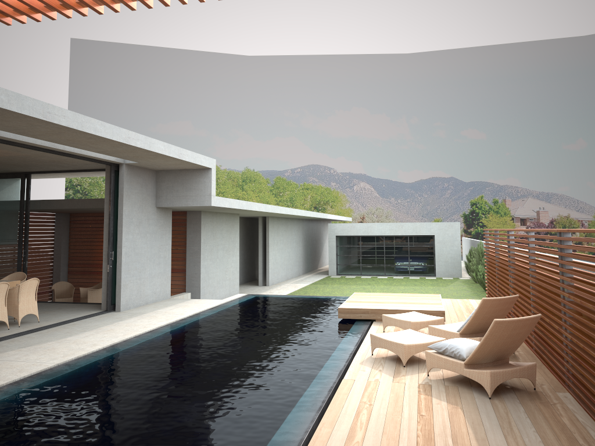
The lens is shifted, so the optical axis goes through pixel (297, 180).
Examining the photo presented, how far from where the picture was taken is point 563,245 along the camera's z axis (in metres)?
5.52

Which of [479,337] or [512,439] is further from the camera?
[479,337]

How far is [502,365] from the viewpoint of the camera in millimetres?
5745

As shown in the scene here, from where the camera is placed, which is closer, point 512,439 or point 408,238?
point 512,439

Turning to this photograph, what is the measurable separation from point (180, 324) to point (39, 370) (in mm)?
3364

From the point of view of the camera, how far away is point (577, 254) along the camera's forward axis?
5340mm

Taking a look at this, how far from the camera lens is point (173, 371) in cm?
645

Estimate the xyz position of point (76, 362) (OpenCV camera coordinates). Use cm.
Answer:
(-299, 247, 695)

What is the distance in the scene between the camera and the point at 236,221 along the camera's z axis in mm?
18374

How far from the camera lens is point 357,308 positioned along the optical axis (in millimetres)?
9919

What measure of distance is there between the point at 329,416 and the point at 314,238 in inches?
1049

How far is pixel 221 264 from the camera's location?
1689 cm

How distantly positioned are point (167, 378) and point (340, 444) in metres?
2.73

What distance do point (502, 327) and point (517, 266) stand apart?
131 inches

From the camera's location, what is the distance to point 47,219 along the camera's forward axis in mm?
16494

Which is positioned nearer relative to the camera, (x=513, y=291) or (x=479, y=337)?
(x=479, y=337)

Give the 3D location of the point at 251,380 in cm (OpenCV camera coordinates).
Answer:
(-54, 236, 606)

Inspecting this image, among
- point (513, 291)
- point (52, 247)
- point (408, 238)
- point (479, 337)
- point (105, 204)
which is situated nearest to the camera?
point (479, 337)

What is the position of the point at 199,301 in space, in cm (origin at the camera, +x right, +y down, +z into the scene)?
(-245, 303, 1284)

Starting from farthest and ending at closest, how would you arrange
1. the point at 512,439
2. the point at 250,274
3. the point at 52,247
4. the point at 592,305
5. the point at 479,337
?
the point at 250,274
the point at 52,247
the point at 479,337
the point at 592,305
the point at 512,439

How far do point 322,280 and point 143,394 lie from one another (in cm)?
1940

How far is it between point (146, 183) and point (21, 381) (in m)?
6.74

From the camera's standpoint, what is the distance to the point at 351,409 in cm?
502
